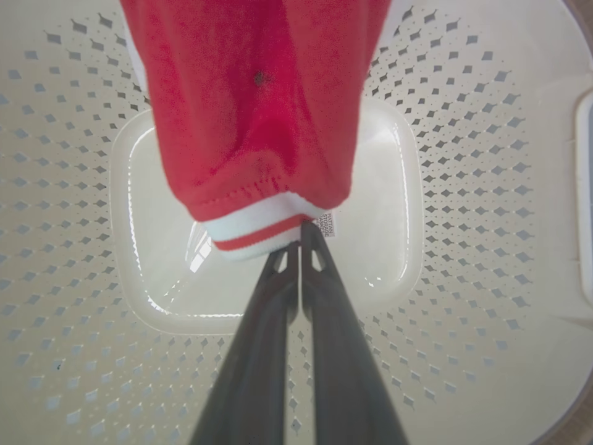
What distance separates pixel column 391, row 116 from the camera in cm?
=> 25.3 centimetres
please estimate depth for pixel column 142, row 277
(in cm)
=> 25.6 centimetres
Need the closer of pixel column 149, row 274 and pixel column 67, row 413 to the camera.
=> pixel column 67, row 413
Calculate the distance from pixel column 142, row 277 to pixel column 10, row 184. (in cm)
=> 12.5 centimetres
Do you think pixel column 544, row 315 or pixel column 401, row 346 is closer to the camera?
=> pixel column 544, row 315
Please tell me the depth of pixel column 10, row 184 as seen from the camera. (in cm)
=> 15.1 centimetres
